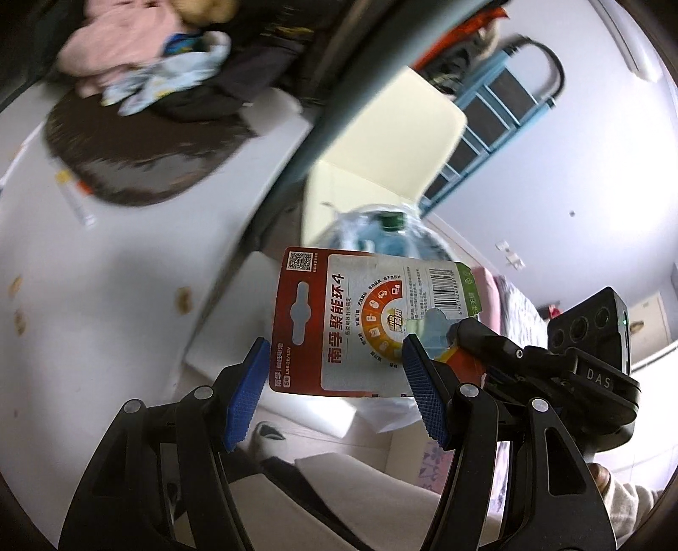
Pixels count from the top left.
Is it the case that the cream chair seen at (x=382, y=140) is closer to the camera than the brown mat seen at (x=140, y=161)? (Y/N)
N.
Which one is more in the foreground, the spot at pixel (x=241, y=375) or the red-and-white battery card seen at (x=360, y=322)?
The spot at pixel (x=241, y=375).
Depth reading at the spot at pixel (x=347, y=62) in inches?
19.8 inches.
Seen from the camera, which is farther off, the spot at pixel (x=306, y=421) or the spot at pixel (x=380, y=407)?
The spot at pixel (x=306, y=421).
Can you estimate how far the spot at pixel (x=370, y=406) is from the red-and-white battery card seen at (x=360, y=322) in inches?
6.6 inches.
The spot at pixel (x=162, y=251) — depth in inches?
10.3 inches.
